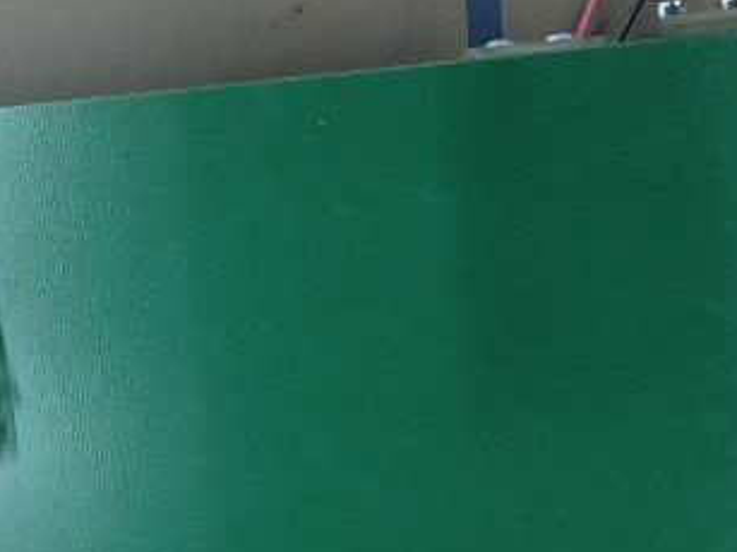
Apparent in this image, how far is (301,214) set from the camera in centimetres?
27.2

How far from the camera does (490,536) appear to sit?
0.273 m

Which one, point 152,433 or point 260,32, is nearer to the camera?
point 152,433

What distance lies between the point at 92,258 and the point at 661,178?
5.44 inches

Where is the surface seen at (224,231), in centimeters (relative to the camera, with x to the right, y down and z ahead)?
(-3.5, -1.1, 27.3)

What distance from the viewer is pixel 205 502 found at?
0.273m

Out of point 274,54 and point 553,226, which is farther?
point 274,54

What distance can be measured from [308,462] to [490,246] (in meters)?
0.069

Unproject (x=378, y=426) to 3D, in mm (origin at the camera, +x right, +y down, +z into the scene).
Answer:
(2, 37, 274)

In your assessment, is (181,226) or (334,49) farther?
(334,49)

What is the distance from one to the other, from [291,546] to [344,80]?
4.50 inches

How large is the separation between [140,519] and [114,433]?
0.89 inches

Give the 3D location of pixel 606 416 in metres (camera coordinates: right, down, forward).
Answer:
(0.057, 0.034, 0.274)

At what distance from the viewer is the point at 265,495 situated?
27.3 cm

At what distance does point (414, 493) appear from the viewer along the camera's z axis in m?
0.274

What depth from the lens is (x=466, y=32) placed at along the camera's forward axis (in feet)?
1.112

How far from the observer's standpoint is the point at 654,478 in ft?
0.897

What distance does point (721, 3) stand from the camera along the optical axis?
1.108 ft

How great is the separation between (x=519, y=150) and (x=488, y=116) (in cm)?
1.1

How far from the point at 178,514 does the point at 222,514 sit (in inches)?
0.43

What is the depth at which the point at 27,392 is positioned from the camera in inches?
10.76
